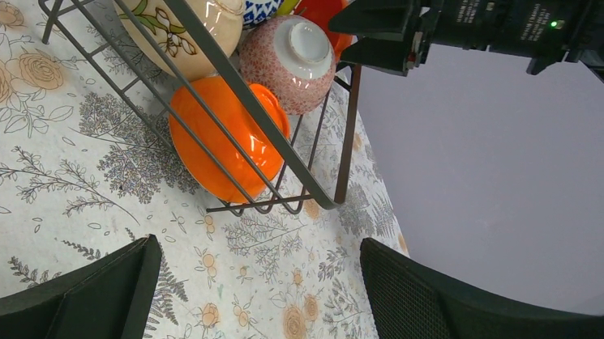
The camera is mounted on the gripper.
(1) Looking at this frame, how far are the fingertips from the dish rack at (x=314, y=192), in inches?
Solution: Approximately 4 inches.
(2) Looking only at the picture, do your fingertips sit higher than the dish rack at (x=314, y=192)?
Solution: Nope.
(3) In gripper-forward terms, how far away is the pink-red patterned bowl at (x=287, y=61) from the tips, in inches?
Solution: Approximately 10 inches.
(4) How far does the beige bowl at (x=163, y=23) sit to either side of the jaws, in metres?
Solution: 0.07 metres left.
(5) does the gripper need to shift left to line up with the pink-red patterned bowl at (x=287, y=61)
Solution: Nope.
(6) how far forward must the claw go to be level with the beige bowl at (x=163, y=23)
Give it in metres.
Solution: Approximately 0.19 metres.
